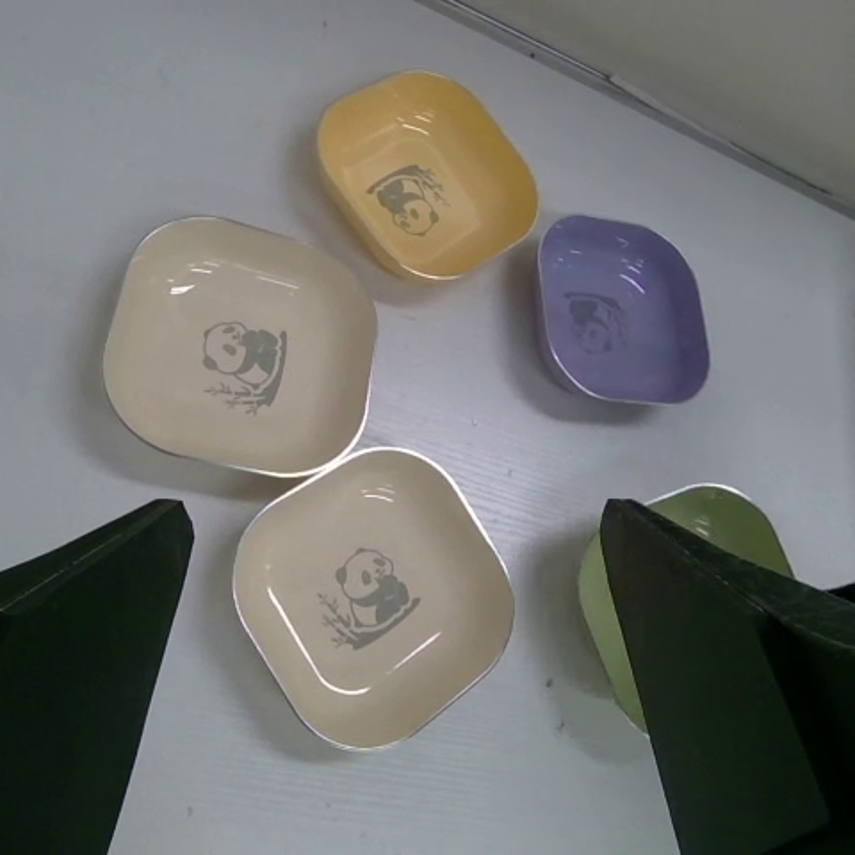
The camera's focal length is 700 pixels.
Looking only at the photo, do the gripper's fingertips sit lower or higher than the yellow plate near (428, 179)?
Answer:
In the photo, the gripper's fingertips appear lower than the yellow plate near (428, 179).
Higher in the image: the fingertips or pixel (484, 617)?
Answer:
The fingertips are higher in the image.
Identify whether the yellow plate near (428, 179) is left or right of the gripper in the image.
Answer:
Easy: right.
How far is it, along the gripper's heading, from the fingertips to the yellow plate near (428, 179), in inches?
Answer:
Roughly 14.8 inches.
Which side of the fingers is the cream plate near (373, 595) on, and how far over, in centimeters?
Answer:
2.1 centimeters left, roughly.
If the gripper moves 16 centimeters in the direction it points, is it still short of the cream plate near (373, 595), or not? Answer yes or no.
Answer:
No.
